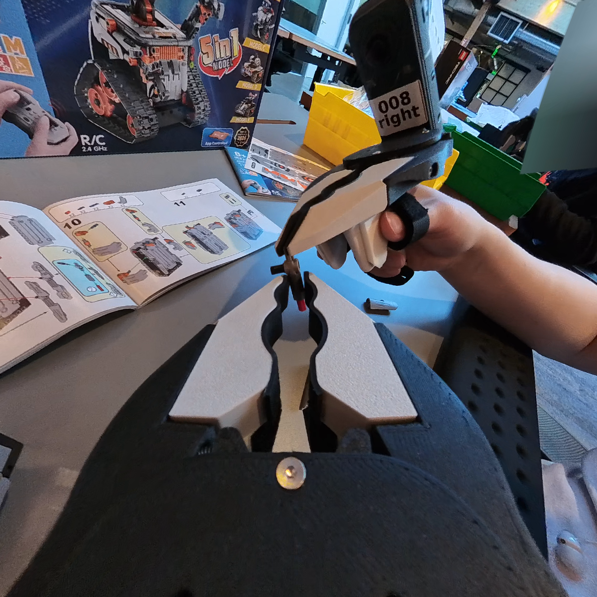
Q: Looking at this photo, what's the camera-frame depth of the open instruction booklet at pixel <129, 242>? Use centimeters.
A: approximately 21 centimeters
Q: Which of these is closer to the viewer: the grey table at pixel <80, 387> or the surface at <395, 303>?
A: the grey table at pixel <80, 387>
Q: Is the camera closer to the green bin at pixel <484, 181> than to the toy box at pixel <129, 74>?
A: no
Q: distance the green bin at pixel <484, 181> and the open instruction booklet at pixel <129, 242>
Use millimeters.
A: approximately 762 millimeters
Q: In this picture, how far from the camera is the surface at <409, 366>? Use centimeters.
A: approximately 8 centimeters
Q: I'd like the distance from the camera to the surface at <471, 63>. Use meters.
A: approximately 0.87 meters
